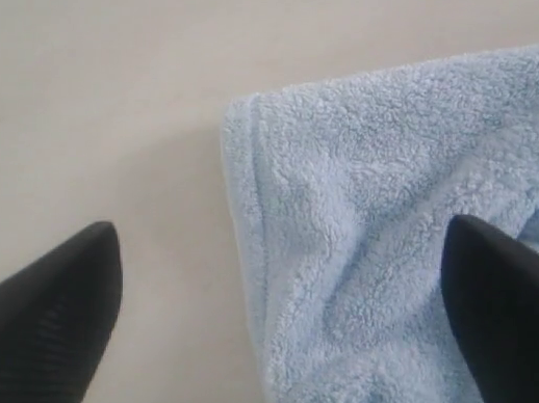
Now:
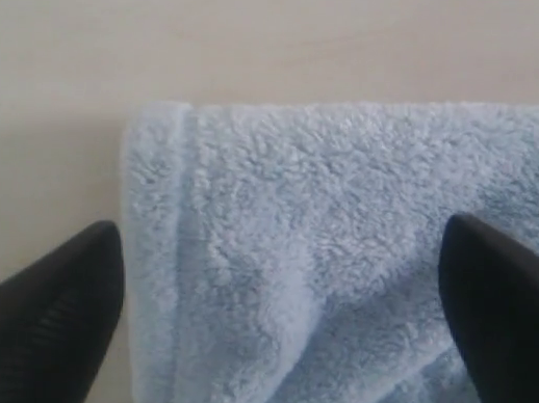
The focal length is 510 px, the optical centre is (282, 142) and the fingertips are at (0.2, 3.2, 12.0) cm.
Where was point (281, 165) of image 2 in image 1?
[312, 110]
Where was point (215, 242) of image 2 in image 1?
[276, 166]
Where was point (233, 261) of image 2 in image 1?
[290, 179]
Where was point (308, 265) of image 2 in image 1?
[347, 184]
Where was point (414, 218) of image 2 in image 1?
[425, 142]
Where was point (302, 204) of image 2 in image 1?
[333, 138]
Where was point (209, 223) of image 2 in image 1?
[271, 153]
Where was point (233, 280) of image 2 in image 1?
[292, 194]
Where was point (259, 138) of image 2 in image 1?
[298, 98]
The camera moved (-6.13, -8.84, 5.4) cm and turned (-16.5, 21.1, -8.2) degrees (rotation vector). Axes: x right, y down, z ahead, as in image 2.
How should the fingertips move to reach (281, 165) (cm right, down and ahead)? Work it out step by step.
Match in image 1: (312, 110)
Lens distortion: small
Without the rotation = (312, 110) rotated by (16.5, -21.1, 8.2) degrees = (130, -60)
Disparity in y = -60 - 165 = -225 px
Pixels from centre = -60 - 142 = -202 px
Depth = (focal length × move down - pixels from centre × move ahead) / disparity = (510 × (-8.84) - (-202) × 5.4) / (-225) = (-4508.4 - (-1090.8)) / (-225) = -3417.6 / (-225) = 15.2 cm
Right of the camera = (x - centre x) × depth / focal length = (281 - 282) × 15.2 / 510 = 0.0 cm
Down from the camera = (y - centre y) × depth / focal length = (165 - 142) × 15.2 / 510 = 0.7 cm
From the fingertips = (right, down, depth) - fingertips = (0.0, 0.7, 15.2) - (0.2, 3.2, 12.0) = (-0.2, -2.5, 3.2) cm
Between the fingers? no
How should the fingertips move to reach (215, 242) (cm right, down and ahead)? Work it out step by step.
Match in image 1: (276, 166)
Lens distortion: small
Without the rotation = (276, 166) rotated by (16.5, -21.1, 8.2) degrees = (82, -5)
Disparity in y = -5 - 242 = -247 px
Pixels from centre = -5 - 142 = -147 px
Depth = (focal length × move down - pixels from centre × move ahead) / disparity = (510 × (-8.84) - (-147) × 5.4) / (-247) = (-4508.4 - (-793.8)) / (-247) = -3714.6 / (-247) = 15.0 cm
Right of the camera = (x - centre x) × depth / focal length = (215 - 282) × 15.0 / 510 = -2.0 cm
Down from the camera = (y - centre y) × depth / focal length = (242 - 142) × 15.0 / 510 = 2.9 cm
From the fingertips = (right, down, depth) - fingertips = (-2.0, 2.9, 15.0) - (0.2, 3.2, 12.0) = (-2.2, -0.3, 3.0) cm
Between the fingers? no
